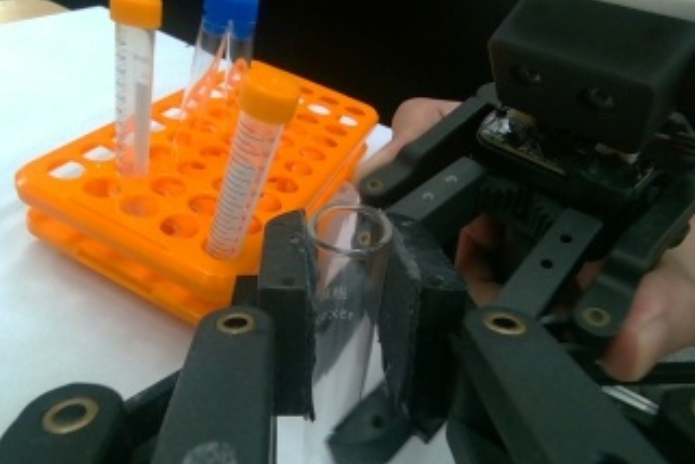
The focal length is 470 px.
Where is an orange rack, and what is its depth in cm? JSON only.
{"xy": [128, 224], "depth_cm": 21.0}
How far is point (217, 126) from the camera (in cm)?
29.6
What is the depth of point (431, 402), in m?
0.086
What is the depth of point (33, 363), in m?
0.203
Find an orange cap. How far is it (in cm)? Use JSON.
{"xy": [267, 98], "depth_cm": 15.9}
